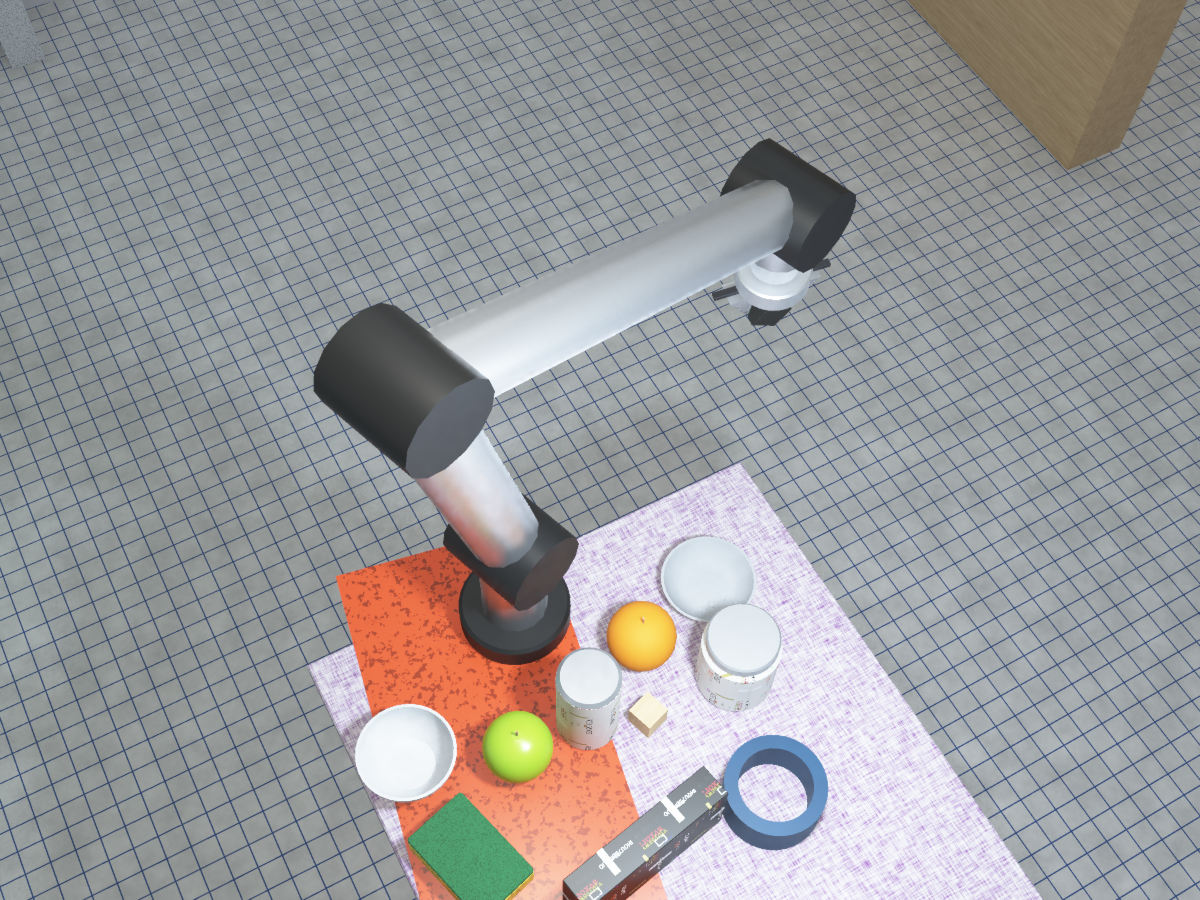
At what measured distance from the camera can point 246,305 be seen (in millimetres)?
2871

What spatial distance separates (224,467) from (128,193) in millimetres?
719

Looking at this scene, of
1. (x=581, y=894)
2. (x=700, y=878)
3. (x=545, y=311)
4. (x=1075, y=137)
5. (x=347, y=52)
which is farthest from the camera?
(x=347, y=52)

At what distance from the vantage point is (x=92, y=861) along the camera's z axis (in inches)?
90.21

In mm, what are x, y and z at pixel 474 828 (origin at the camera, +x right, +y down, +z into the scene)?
(-125, 376, 1446)

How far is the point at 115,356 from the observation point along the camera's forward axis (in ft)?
9.186

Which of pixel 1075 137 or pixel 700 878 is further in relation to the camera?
pixel 1075 137

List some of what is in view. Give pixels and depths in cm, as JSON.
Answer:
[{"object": "bowl", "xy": [406, 753], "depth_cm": 151.1}]

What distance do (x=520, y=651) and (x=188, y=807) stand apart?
41.32 inches

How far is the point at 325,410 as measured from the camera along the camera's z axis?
9.007 feet

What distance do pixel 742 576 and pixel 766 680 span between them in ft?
0.520

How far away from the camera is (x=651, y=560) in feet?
5.382

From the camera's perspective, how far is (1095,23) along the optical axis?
9.326 feet

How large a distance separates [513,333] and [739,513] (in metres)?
0.613

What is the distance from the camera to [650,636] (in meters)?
1.518

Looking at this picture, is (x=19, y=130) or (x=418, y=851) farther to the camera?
(x=19, y=130)

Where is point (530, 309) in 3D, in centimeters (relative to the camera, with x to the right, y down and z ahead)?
(-5.5, -11.1, 114.9)

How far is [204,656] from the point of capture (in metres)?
2.478
